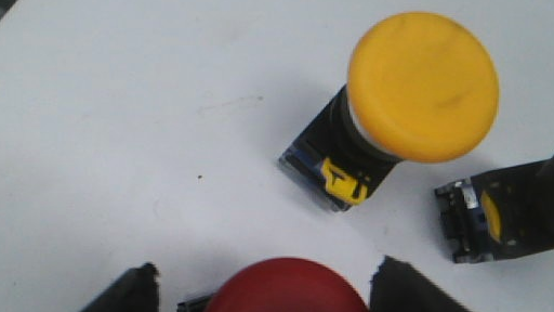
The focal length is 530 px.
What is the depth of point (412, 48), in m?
0.13
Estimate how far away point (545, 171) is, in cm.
15.5
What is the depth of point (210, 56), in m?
0.20
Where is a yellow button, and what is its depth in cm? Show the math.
Pixel: (422, 81)
Edges: (347, 87), (498, 87)
Apparent size = 498 − 347 = 151 px
Actual size ≈ 3.8 cm
Depth = focal length × actual size / apparent size = 530 × 3.8 / 151 = 13.3 cm
